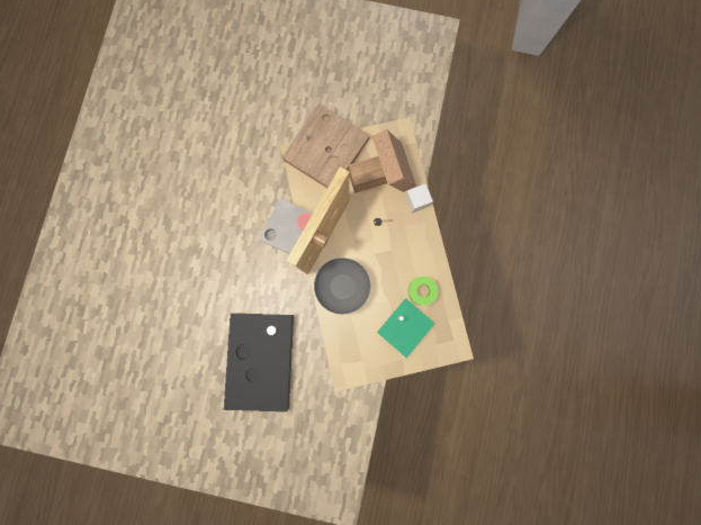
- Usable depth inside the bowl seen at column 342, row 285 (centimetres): 4.0 centimeters
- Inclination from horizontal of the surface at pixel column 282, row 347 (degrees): 0 deg
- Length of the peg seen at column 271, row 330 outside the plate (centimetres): 1.1 centimeters
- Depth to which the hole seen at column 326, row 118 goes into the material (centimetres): 0.8 centimeters
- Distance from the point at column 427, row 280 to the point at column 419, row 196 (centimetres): 20.3 centimeters
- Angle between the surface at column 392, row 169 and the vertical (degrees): 64 deg
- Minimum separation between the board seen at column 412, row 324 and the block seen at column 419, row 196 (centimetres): 21.2 centimeters
